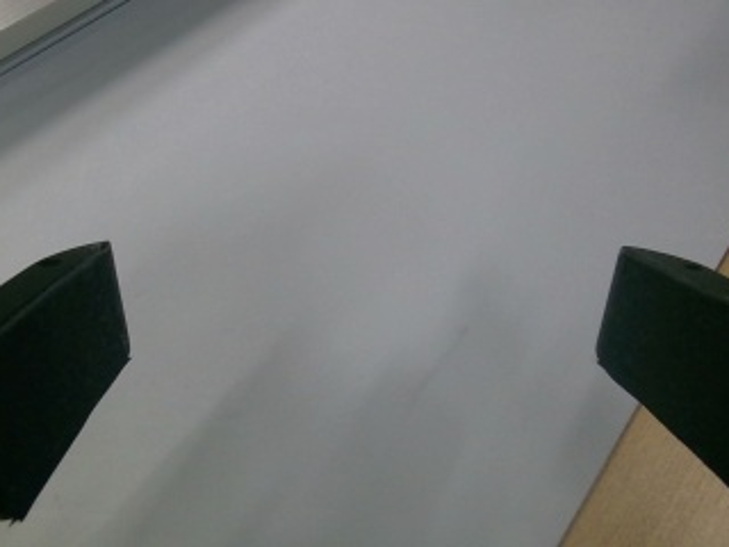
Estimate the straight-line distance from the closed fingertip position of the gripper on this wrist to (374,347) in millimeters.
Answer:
25

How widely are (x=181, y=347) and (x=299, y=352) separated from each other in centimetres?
3.3

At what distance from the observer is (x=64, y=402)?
0.238 ft

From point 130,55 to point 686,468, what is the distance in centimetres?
23.1

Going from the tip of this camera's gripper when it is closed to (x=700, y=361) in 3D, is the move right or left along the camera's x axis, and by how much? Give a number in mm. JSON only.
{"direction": "right", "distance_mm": 45}

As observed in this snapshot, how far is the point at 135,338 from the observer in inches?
5.21

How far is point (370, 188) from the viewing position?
0.16m

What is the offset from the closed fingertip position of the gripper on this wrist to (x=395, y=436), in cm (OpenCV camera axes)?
(0.6, 3.4, 0.9)

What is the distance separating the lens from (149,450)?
0.384ft

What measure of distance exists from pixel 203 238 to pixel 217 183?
0.074 ft

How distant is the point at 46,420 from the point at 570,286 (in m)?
0.13

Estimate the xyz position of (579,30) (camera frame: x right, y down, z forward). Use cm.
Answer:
(8.7, -9.9, 20.7)

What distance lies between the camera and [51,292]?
2.75 inches

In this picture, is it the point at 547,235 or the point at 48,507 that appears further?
the point at 547,235

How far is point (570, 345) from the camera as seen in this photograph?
13.7 centimetres

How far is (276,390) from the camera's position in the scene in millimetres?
127

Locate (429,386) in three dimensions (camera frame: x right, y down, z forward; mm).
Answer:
(16, 29, 129)

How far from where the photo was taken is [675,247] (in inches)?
6.11

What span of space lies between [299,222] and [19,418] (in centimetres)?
10.2

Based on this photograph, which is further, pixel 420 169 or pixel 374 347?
pixel 420 169

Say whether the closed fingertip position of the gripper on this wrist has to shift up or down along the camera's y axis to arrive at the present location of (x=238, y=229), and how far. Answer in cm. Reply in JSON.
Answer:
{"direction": "up", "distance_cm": 2.0}

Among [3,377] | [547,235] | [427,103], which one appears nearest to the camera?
[3,377]

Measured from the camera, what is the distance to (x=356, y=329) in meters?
0.14

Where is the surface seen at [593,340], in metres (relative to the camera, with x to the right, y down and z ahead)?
(0.062, 0.018, 0.138)

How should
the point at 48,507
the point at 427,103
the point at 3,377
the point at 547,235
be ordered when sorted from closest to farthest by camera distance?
the point at 3,377
the point at 48,507
the point at 547,235
the point at 427,103

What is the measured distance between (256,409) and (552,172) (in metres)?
0.12
